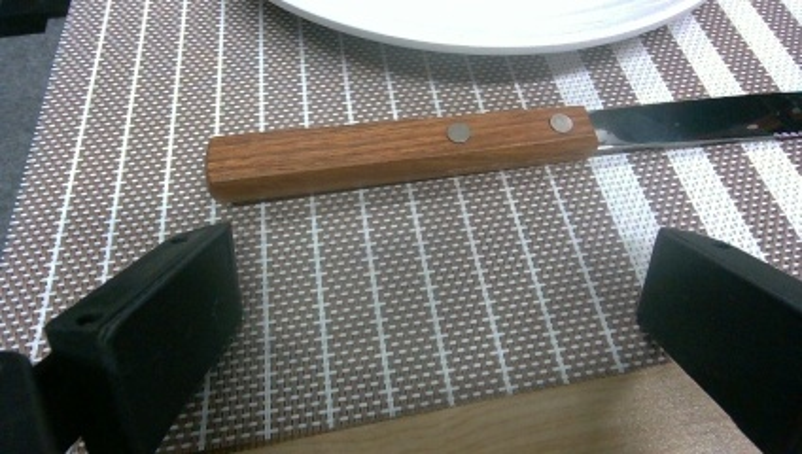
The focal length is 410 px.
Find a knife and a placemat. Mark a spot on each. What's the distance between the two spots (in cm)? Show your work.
Knife: at (284, 163), depth ≈ 9.6 cm
Placemat: at (441, 290), depth ≈ 9.6 cm
Offset across the image ≈ 4.7 cm
Depth offset = 9.6 - 9.6 = 0.0 cm
Straight-line distance = √(offset across the image² + depth offset²) = √(4.7² + 0.0²) = 4.7 cm
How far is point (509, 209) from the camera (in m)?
0.105
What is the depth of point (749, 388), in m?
0.062
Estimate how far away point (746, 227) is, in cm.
10.3
